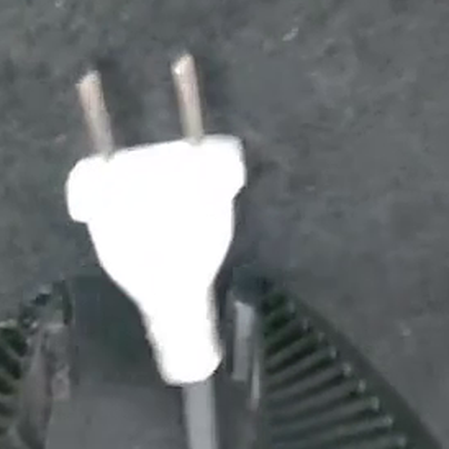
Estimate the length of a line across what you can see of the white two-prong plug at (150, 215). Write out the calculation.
Physical size ~ 2.5 cm
Edge pixels: (67, 205), (233, 226)
Apparent size = sqrt((233 - 67)**2 + (226 - 205)**2) = 167 px
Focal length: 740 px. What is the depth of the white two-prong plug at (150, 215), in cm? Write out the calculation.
Depth = focal length * physical size / apparent size = 740 * 2.5 / 167 = 11.1 cm
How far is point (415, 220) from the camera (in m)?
0.12
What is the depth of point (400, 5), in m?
0.10
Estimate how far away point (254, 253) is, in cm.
11.8
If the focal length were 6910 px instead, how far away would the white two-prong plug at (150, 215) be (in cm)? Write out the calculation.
Depth = focal length * physical size / apparent size = 6910 * 2.5 / 167 = 103.4 cm
